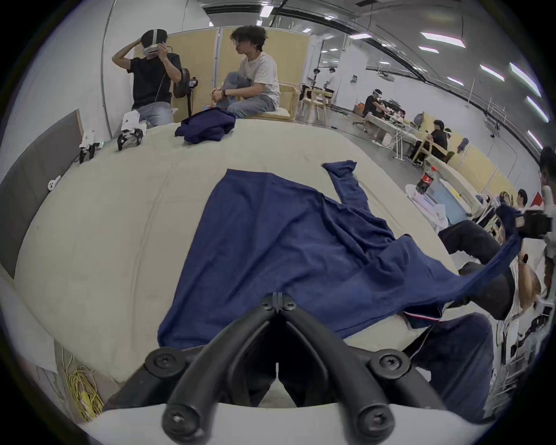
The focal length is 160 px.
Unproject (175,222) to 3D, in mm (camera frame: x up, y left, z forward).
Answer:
(3, 220, 308)

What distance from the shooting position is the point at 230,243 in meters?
0.29

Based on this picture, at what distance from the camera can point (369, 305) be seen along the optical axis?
0.776 ft

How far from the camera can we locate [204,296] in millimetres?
219

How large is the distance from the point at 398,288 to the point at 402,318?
0.07m

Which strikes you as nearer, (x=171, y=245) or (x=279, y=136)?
(x=171, y=245)

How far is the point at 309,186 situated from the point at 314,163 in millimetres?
156

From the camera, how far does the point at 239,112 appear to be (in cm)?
107.1

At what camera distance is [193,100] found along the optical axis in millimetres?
1342

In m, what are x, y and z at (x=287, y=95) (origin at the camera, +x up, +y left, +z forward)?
(1.264, -0.099, 1.308)

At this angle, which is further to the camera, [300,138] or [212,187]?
[300,138]

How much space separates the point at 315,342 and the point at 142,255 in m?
0.33

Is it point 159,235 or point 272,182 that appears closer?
point 159,235

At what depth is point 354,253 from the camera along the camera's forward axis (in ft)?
1.00

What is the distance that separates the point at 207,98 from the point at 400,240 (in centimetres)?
211.4

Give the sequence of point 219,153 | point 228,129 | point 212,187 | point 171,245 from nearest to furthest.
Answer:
point 171,245 → point 212,187 → point 219,153 → point 228,129

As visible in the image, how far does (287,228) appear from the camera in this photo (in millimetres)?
327

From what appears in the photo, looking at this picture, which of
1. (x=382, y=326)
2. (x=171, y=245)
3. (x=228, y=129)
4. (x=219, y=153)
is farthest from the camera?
(x=228, y=129)

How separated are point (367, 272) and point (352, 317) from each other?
0.292 feet

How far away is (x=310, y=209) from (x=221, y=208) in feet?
0.65

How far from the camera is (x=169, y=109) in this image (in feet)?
2.97

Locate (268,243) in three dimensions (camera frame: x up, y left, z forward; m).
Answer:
(-0.037, 0.016, 0.297)

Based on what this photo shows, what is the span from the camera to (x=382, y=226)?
1.111 feet
